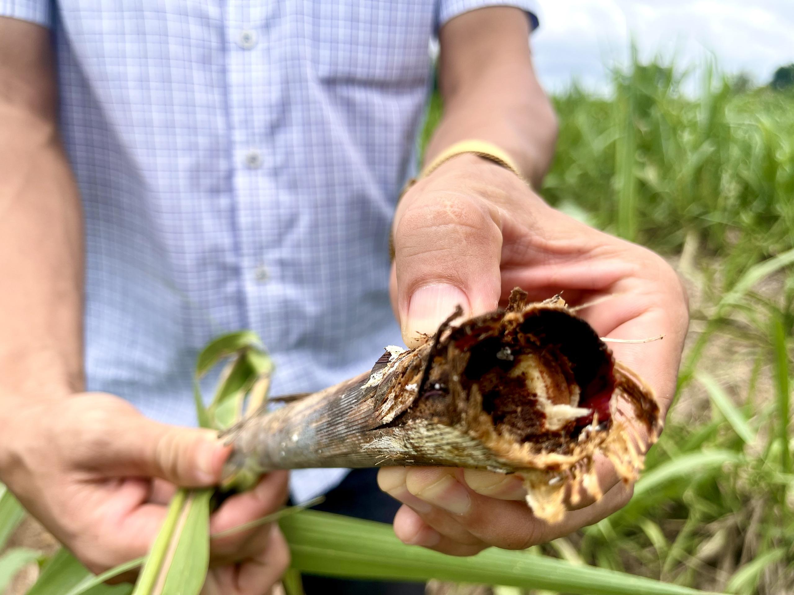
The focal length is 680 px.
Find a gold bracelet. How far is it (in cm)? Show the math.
Position in the image: (456, 152)
Edge pixels: (389, 229), (495, 145)
Size in pixels = √((495 − 389)² + (229 − 145)²) = 135 px
Physical size ≈ 6.0 cm
Depth = focal length × physical size ÷ size in pixels = 680 × 6.0 ÷ 135 = 30.2 cm
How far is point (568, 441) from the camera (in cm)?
17.9
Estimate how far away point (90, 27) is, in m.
0.34
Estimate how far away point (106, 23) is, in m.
0.34
